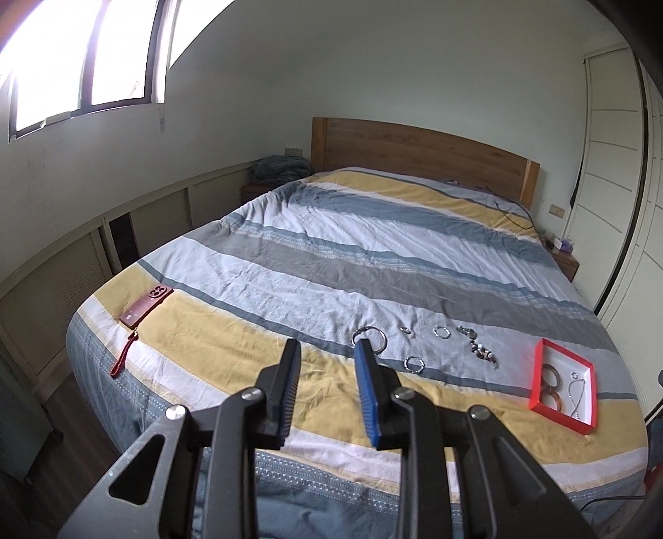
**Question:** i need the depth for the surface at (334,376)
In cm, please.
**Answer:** It's roughly 42.4cm from the lens.

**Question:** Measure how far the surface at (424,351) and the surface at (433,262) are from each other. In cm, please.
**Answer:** Around 42.1cm.

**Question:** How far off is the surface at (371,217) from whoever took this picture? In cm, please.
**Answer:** 114.4cm.

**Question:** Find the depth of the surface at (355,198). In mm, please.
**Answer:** 1369mm.

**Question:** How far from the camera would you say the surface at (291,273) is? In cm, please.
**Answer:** Close to 69.2cm.

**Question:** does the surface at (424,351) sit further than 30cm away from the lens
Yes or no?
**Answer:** yes

